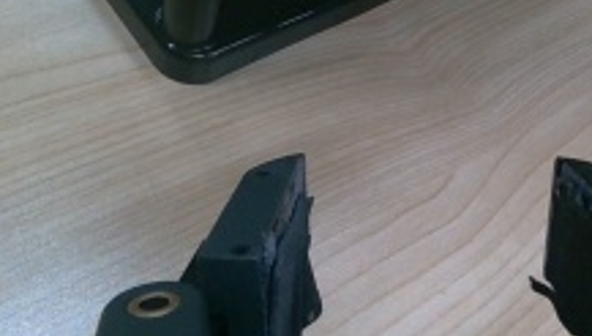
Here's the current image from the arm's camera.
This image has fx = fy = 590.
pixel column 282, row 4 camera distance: 20 cm
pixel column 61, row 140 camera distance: 17 cm
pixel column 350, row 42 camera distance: 21 cm
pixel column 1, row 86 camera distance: 18 cm
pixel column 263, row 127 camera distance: 19 cm
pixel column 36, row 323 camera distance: 15 cm
